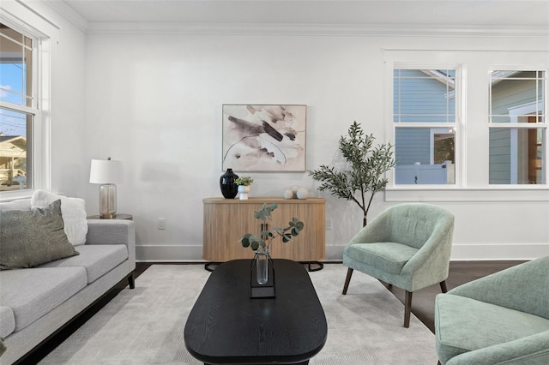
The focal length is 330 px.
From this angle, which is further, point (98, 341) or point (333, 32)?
point (333, 32)

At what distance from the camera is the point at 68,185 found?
3.58 metres

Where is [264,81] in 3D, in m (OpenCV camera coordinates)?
(-0.12, -1.21, 3.94)

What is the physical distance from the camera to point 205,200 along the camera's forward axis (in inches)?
140

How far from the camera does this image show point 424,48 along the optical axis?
13.0ft

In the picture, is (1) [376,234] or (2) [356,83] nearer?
(1) [376,234]

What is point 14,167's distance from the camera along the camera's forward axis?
9.84 feet

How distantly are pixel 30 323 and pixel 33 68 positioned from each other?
268 centimetres

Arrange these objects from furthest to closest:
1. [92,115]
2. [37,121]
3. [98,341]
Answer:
[92,115], [37,121], [98,341]

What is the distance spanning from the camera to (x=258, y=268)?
6.53 ft

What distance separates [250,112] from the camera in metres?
3.91

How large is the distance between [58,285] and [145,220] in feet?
6.80

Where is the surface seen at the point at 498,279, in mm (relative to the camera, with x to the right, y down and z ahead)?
(1130, 491, 1650)

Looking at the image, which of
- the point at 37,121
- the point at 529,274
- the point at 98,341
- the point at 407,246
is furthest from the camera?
the point at 37,121

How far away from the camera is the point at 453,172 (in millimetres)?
4109

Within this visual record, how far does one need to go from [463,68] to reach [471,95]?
0.36 metres

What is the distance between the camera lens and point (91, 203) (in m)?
3.91

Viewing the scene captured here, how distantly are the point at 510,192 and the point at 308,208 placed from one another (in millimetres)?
2543

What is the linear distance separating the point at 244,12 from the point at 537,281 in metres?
3.49

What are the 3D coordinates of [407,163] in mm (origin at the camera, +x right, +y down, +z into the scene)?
(1670, -242, 4102)

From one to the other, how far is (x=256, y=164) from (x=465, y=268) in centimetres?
262

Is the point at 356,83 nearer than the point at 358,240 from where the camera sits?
No

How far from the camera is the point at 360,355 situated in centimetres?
187
